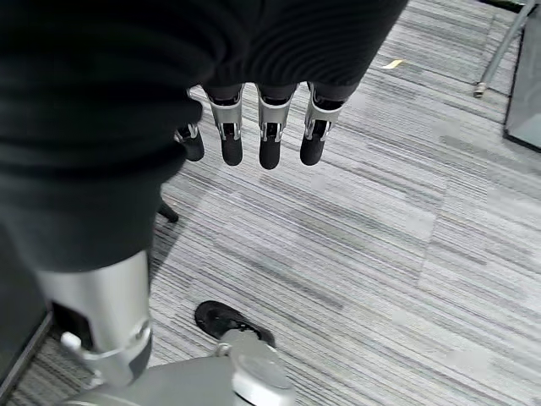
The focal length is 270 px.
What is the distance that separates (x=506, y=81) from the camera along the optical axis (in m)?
0.748

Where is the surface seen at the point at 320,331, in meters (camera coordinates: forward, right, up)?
(0.564, 0.134, -0.242)

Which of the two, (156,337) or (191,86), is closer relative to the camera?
(191,86)

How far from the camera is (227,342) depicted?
395 millimetres

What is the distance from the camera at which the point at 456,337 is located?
1.808 feet

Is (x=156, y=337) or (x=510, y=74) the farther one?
(x=510, y=74)

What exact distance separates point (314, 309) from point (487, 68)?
82.5cm

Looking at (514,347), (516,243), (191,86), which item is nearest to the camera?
(191,86)

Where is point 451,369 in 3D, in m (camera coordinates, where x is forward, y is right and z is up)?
(0.534, 0.390, -0.306)

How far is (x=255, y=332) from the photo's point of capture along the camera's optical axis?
1.803 feet

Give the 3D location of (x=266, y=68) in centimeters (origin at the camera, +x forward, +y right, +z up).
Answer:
(8.4, 0.3, 4.7)

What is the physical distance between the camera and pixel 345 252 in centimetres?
61.4

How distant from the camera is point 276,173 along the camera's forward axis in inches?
27.10

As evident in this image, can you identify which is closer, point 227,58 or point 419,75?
point 227,58

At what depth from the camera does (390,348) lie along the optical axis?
0.549 m

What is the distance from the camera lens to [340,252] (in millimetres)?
615

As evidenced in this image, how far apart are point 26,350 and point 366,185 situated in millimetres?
704

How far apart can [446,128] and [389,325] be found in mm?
532

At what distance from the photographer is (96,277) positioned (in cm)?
6.0

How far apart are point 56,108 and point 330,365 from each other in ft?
2.034

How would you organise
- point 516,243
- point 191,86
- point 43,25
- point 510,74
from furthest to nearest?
point 510,74 → point 516,243 → point 191,86 → point 43,25

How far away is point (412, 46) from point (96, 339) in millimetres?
1039

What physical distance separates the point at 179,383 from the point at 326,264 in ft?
1.539
